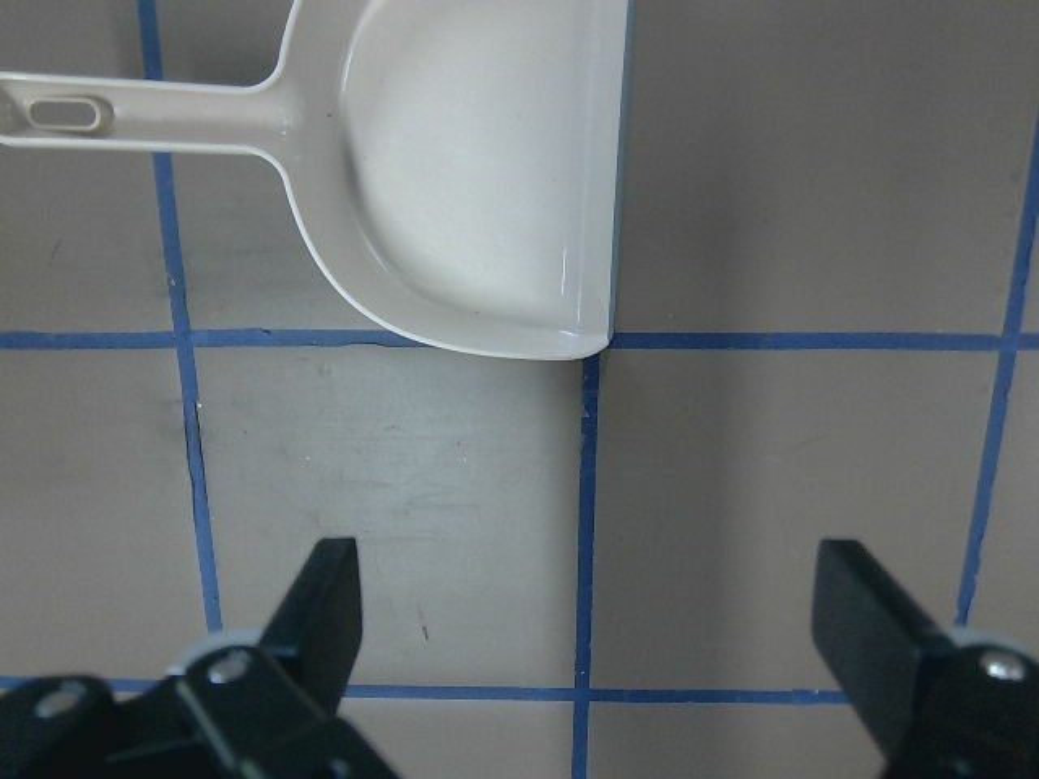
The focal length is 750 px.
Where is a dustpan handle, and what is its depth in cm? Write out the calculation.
Position in the image: (49, 112)
Edge pixels: (143, 150), (146, 82)
Size in the image = sqrt((146 - 143)**2 + (150 - 82)**2) = 68 px
Actual size ~ 3.0 cm
Distance = focal length * actual size / size in the image = 750 * 3.0 / 68 = 33.1 cm
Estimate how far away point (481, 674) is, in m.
0.47
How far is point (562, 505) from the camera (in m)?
0.45
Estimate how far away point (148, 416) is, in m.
0.44
